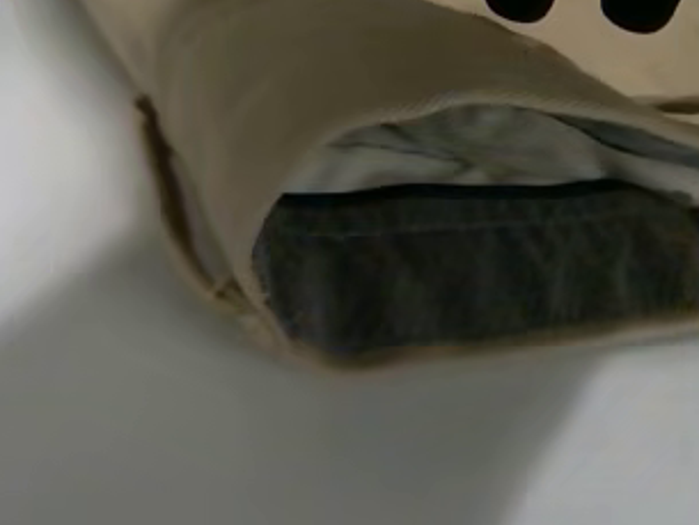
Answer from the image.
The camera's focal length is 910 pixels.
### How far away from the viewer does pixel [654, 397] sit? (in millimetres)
Roughly 198 mm from the viewpoint.

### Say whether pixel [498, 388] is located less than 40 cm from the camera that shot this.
yep

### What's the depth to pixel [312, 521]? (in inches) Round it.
About 7 in.

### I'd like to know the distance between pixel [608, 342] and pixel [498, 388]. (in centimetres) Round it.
Looks like 3 cm.

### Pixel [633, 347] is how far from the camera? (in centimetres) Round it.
About 20 cm.

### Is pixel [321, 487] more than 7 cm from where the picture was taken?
yep

